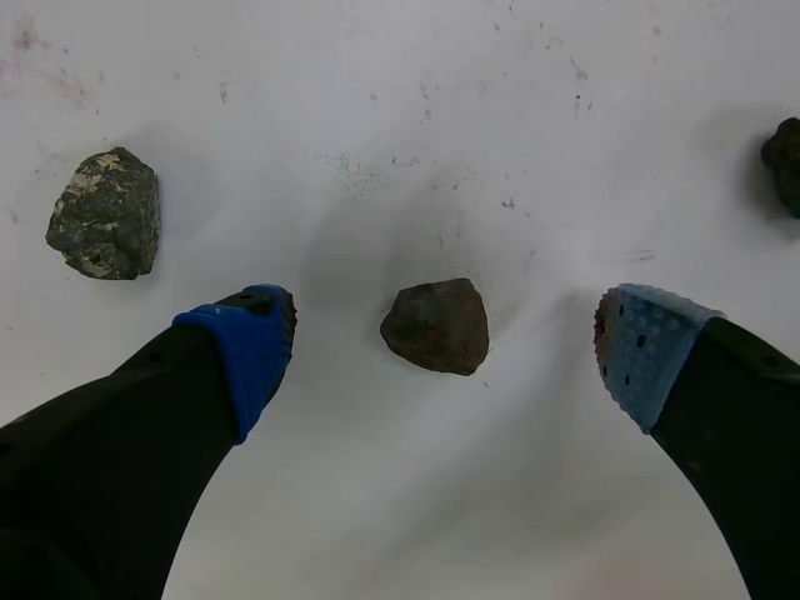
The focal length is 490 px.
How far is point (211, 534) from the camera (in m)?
0.156
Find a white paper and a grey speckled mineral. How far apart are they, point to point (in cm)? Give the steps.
White paper: at (413, 100), depth ~ 10.6 cm
Grey speckled mineral: at (103, 213), depth ~ 9.8 cm
Offset across the image ~ 6.8 cm
Depth offset = 10.6 - 9.8 = 0.8 cm
Straight-line distance = sqrt(offset across the image**2 + depth offset**2) = sqrt(6.8**2 + 0.8**2) = 6.8 cm
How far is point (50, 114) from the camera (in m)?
0.106
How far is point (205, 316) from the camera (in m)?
0.091
